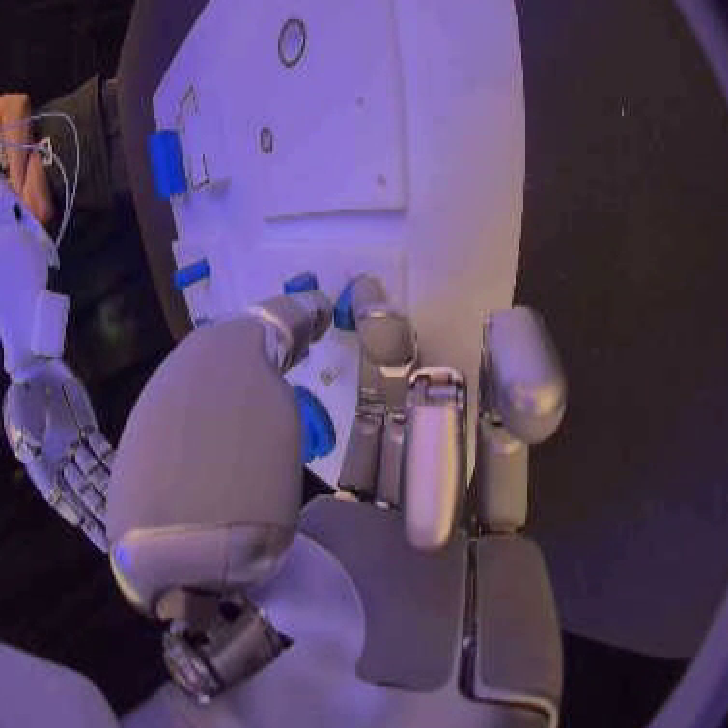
<question>What's the camera depth reading for the board seen at 421,116?</question>
<answer>8.6 cm.</answer>
<question>closer to camera: the point at 404,306 or the point at 491,157?</question>
<answer>The point at 491,157.</answer>
<question>Checking: how far is the point at 491,157 from the board seen at 421,116?</question>
<answer>3.1 cm.</answer>
<question>What depth would a depth sensor at the camera report for the point at 178,244?</question>
<answer>25.4 cm.</answer>
<question>I need to know which of the point at 304,242 and the point at 379,178 is farther from the camera.</question>
<answer>The point at 304,242.</answer>
<question>How far from the point at 404,306 is the point at 342,93?</question>
<answer>8.6 cm.</answer>
